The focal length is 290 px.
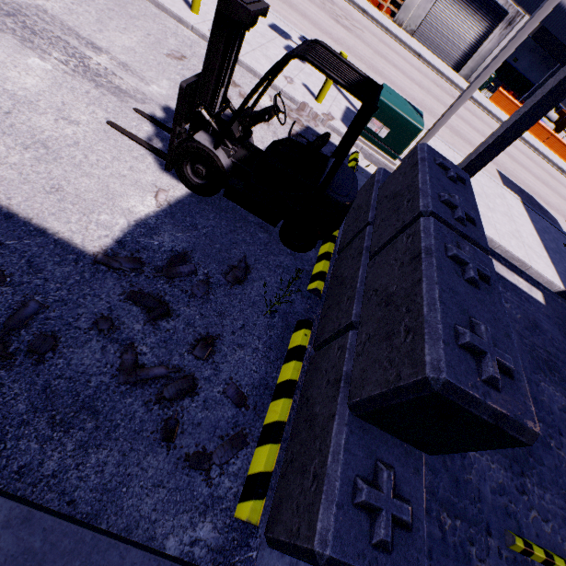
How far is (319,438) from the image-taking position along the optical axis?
2636 mm

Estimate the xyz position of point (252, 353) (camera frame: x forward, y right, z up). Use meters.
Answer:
(3.44, -0.36, -0.84)

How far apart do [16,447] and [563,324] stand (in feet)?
41.6

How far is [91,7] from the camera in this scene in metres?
5.74

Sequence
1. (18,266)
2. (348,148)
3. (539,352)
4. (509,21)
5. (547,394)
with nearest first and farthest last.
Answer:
(18,266) → (348,148) → (547,394) → (539,352) → (509,21)

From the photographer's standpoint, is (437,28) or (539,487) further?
(437,28)

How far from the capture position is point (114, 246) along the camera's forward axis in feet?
11.0

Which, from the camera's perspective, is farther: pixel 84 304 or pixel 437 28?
pixel 437 28

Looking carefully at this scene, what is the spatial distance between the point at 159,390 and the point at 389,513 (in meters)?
2.20

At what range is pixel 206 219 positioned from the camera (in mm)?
4213

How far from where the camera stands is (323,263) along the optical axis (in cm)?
463

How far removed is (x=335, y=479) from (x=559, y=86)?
18.3 ft

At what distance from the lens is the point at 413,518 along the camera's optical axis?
92.6 inches

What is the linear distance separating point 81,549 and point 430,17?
34382 millimetres

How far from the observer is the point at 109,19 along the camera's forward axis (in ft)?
19.1

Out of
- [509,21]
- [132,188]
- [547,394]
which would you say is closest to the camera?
[132,188]

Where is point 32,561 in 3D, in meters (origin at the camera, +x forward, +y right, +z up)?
(1.69, -1.47, -1.63)

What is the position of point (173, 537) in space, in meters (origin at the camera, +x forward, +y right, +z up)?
(2.30, -0.87, -2.02)

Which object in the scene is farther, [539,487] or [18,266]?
[539,487]

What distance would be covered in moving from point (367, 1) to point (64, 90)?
29.5 meters

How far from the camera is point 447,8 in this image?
76.6 feet

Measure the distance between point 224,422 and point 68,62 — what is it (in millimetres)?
5868

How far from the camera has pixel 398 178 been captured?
4.42 metres
